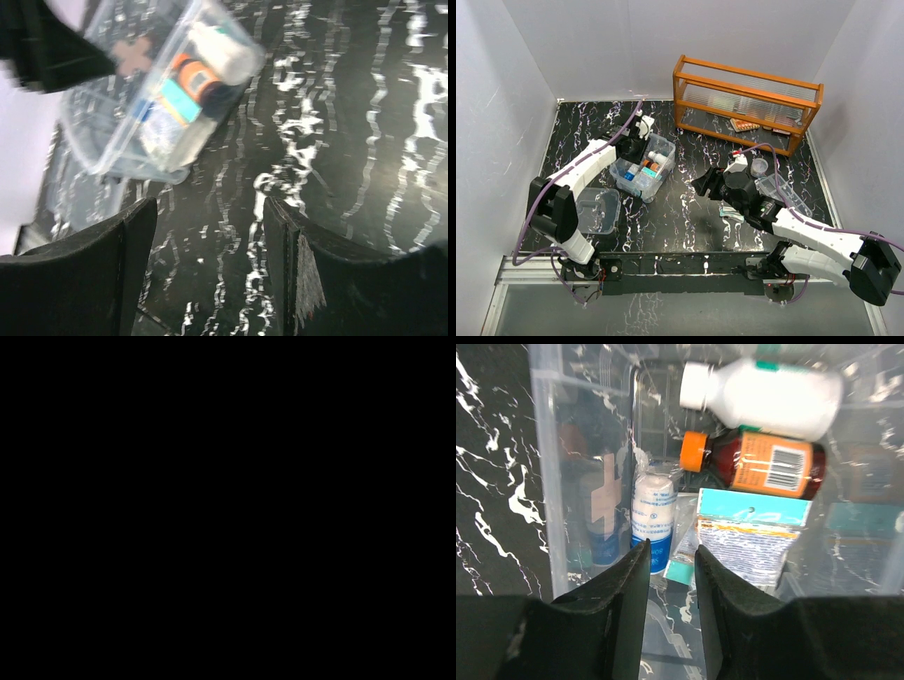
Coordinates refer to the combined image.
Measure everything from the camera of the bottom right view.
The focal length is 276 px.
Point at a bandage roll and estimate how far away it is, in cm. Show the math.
Position in the image: (652, 519)
Opposite edges: (631, 521), (673, 525)
Apparent size = sqrt((673 - 631)^2 + (525 - 521)^2) = 42 px
Real size ≈ 3.3 cm
Depth = focal length * real size / apparent size = 276 * 3.3 / 42 = 21.7 cm
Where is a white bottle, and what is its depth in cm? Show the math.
Position in the image: (772, 389)
Opposite edges: (682, 384), (838, 410)
Apparent size = sqrt((838 - 682)^2 + (410 - 384)^2) = 158 px
Real size ≈ 10.0 cm
Depth = focal length * real size / apparent size = 276 * 10.0 / 158 = 17.5 cm
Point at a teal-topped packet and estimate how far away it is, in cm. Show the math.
Position in the image: (748, 536)
Opposite edges: (697, 533), (789, 547)
Apparent size = sqrt((789 - 697)^2 + (547 - 533)^2) = 93 px
Real size ≈ 7.0 cm
Depth = focal length * real size / apparent size = 276 * 7.0 / 93 = 20.8 cm
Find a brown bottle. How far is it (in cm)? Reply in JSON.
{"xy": [764, 470], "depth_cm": 18.4}
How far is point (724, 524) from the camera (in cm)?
20.3
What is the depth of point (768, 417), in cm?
17.7
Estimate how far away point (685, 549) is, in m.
0.235
